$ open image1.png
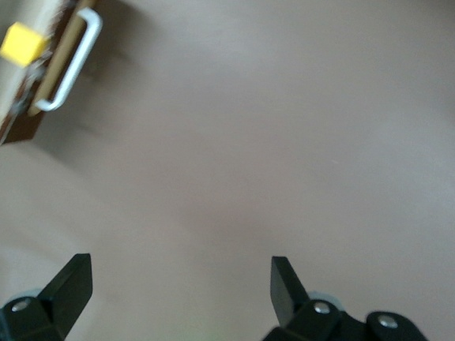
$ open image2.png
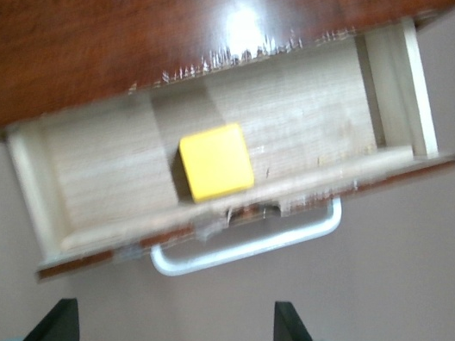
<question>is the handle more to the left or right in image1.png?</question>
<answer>left</answer>
